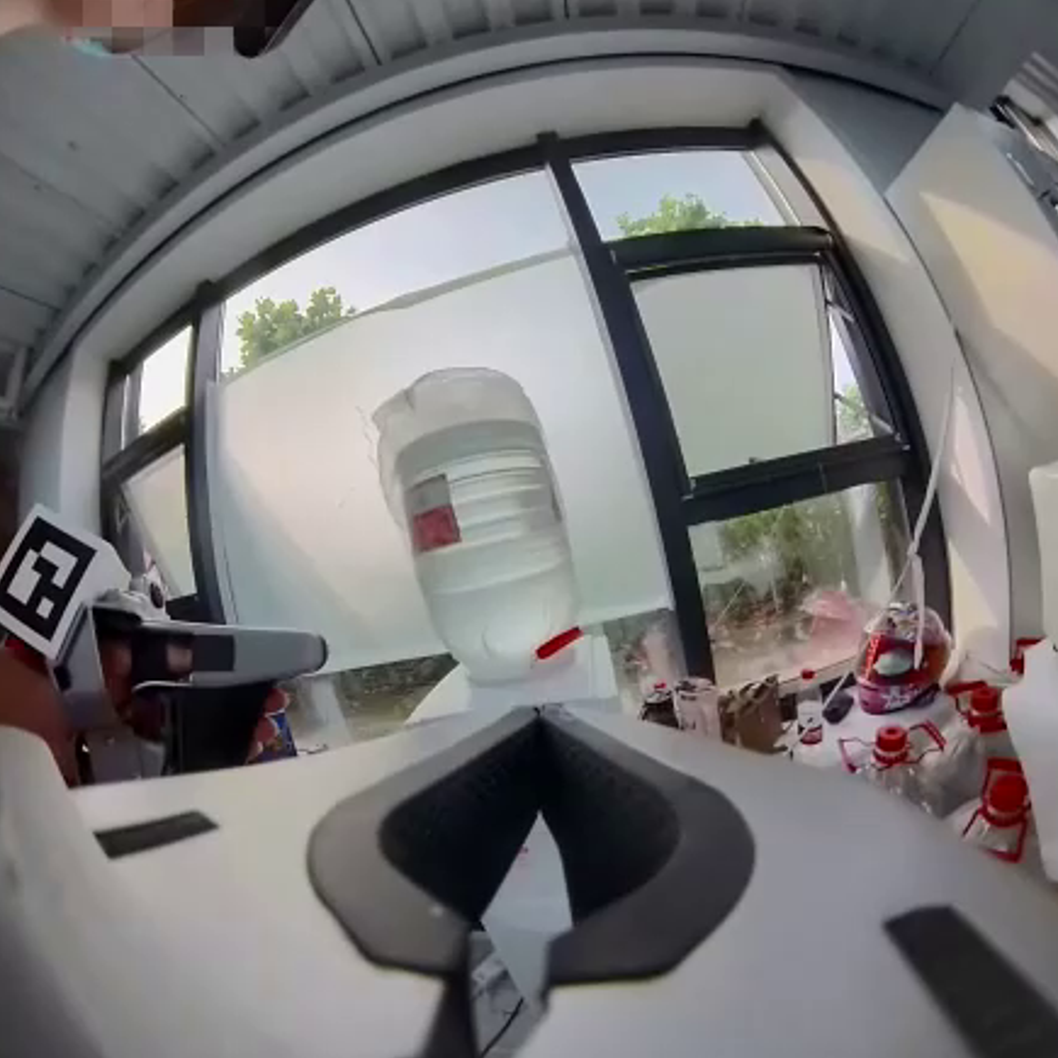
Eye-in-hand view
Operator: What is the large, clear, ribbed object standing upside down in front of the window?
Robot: A large plastic water bottle
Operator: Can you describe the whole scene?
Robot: The view is a fisheye shot of a room with a large dark-framed window, with greenery visible outside. A big clear jug of water stands upside down near the middle, and several containers with red caps and handles are gathered at the right. Dark gripper jaws fill the lower foreground, and another device with a black-and-white square marker is at the left.
Operator: Does the bottle @ (x=477, y=519) surpass 40 centimeters in width?
Robot: no
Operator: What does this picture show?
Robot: A wide-angle view past a gripper's dark jaws shows an upturned water jug in front of a dark-framed window, with more bottles off to the right.
Operator: Length of the bottle @ (x=477, y=519) (longest side)? A rough figure will do.
Robot: Approximately 46 centimeters.
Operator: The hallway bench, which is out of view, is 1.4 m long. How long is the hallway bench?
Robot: 1.4 m
